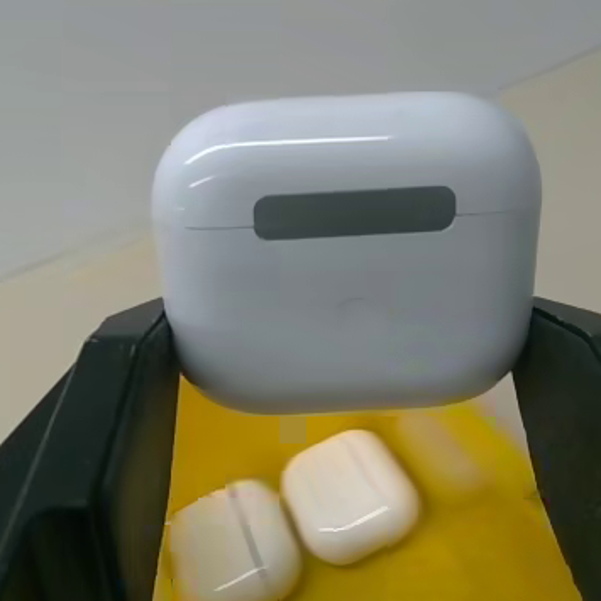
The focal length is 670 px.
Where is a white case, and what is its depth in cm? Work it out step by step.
Pixel: (349, 239)
Edges: (160, 261), (535, 244)
Apparent size = sqrt((535 - 160)^2 + (261 - 244)^2) = 375 px
Real size ≈ 4.7 cm
Depth = focal length * real size / apparent size = 670 * 4.7 / 375 = 8.4 cm
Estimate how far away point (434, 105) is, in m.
0.080
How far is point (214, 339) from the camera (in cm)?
8.5
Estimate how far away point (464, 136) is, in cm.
7.8
